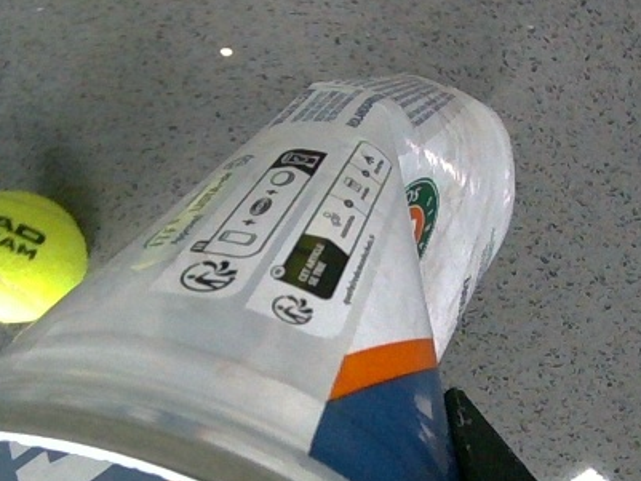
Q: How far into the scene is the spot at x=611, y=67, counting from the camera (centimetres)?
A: 27 centimetres.
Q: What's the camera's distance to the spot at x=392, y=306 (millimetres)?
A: 84 millimetres.
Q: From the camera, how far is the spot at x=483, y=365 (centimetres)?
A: 31 centimetres.
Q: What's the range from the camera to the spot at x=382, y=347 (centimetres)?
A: 8 centimetres.
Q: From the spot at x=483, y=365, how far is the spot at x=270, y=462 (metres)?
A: 0.27 metres.
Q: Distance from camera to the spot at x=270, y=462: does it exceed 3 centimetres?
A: Yes.
